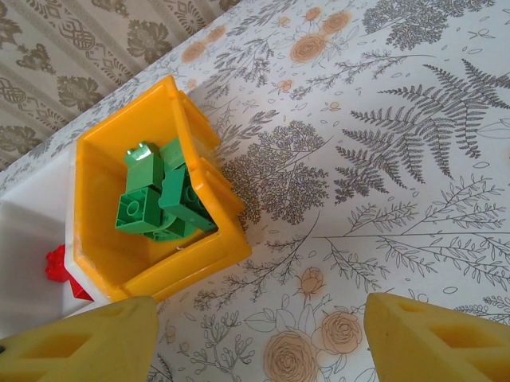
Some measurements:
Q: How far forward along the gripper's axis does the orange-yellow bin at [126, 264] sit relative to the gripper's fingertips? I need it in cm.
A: About 14.7 cm.
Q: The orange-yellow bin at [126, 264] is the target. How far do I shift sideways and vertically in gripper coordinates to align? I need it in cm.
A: 11.4 cm left, then 10.0 cm down.
